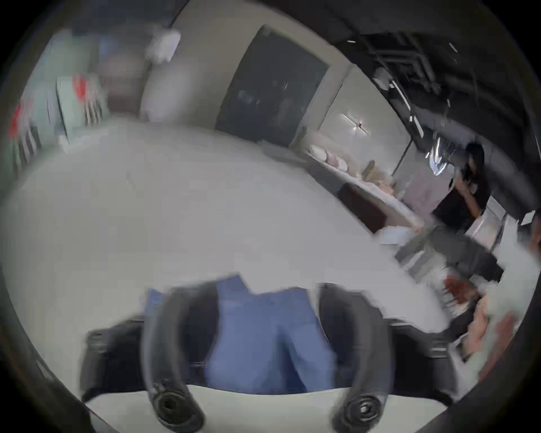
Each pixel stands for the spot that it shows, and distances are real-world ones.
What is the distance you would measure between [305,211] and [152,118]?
2.83 meters

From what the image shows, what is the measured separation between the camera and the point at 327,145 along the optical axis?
9.482 feet

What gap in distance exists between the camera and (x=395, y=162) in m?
4.07

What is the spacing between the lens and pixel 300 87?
2.24 m

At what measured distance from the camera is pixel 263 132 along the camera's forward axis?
2.62 meters

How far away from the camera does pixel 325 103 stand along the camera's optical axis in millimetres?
2522

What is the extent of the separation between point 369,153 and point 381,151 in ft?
1.77

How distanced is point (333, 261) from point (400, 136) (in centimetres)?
555.2

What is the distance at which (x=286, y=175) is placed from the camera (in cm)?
83.7

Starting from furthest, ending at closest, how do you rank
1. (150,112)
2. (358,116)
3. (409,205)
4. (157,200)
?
(409,205) → (358,116) → (150,112) → (157,200)

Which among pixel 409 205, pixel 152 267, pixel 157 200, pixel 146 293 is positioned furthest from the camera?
pixel 409 205

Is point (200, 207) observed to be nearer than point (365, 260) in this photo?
Yes

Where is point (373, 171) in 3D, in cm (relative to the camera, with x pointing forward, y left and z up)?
(379.4, -287.6, 126.2)

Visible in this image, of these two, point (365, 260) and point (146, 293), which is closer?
point (146, 293)

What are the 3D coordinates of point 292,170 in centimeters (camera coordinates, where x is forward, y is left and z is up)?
(100.8, -14.3, 30.0)

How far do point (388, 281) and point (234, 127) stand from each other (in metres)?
2.84

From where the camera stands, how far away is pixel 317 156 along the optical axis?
2650 millimetres

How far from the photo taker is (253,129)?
2.54 metres

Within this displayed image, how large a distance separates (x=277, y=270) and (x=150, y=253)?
22.6 centimetres

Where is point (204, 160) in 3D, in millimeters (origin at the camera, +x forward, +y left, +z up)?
(580, 264, 223)

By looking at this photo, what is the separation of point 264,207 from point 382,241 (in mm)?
1795

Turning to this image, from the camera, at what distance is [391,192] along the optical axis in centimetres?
448.1

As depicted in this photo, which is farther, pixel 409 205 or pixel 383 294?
pixel 409 205
